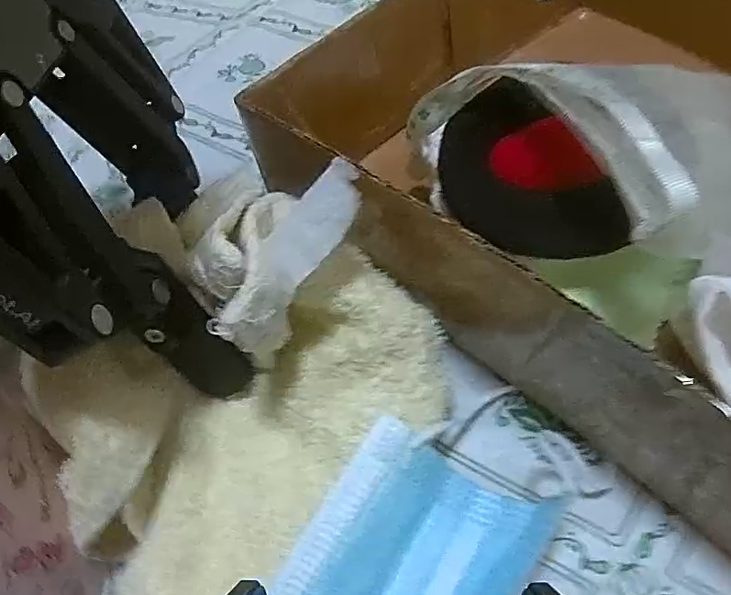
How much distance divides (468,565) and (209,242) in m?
0.113

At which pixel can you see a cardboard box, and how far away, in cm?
[587,347], 15.9 cm

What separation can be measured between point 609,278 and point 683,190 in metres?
0.061

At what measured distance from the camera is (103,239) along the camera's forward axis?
150 millimetres

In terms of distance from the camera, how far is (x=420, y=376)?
20.4 centimetres

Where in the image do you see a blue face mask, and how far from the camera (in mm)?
(393,578), 177 mm

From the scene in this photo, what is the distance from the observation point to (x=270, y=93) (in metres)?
0.228

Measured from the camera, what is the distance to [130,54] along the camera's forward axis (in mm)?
194

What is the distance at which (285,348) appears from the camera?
20.2 cm

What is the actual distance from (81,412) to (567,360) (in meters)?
0.129

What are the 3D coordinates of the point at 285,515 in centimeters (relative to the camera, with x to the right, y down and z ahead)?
(-2.2, 6.0, 18.3)

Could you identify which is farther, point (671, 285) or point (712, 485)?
point (671, 285)

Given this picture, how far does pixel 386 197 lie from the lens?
18.5 cm

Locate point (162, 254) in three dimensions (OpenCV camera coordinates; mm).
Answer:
(-56, -13, 184)

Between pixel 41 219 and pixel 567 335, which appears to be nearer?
pixel 41 219

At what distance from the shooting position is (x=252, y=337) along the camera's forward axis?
0.607 feet

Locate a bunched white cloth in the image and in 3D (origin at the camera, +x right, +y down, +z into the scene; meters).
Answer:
(257, 255), at (-0.027, -0.011, 0.174)

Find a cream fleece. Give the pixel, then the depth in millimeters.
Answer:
(247, 440), 193 millimeters

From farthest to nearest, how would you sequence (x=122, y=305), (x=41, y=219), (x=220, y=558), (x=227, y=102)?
(x=227, y=102) > (x=220, y=558) > (x=122, y=305) > (x=41, y=219)

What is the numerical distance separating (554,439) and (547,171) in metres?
0.087

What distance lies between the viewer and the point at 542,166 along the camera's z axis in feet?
0.722
